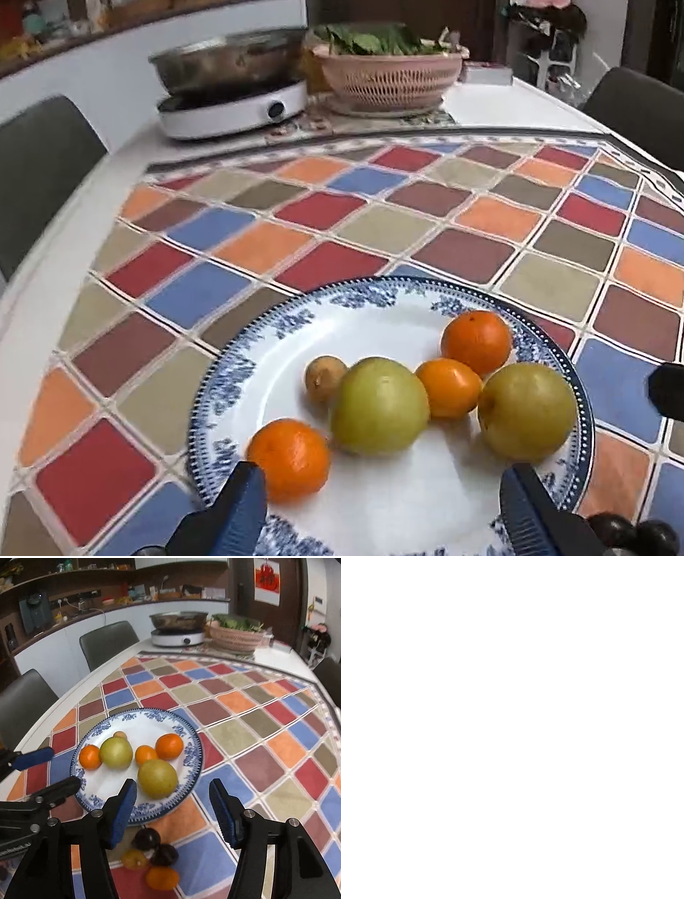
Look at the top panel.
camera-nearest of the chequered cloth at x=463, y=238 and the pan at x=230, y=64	The chequered cloth
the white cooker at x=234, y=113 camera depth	0.62 meters
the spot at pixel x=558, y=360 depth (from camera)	0.24 meters
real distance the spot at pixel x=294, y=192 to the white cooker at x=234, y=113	0.24 meters
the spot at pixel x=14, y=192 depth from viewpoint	0.61 meters
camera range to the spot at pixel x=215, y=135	0.64 meters
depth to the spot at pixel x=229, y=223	0.44 meters
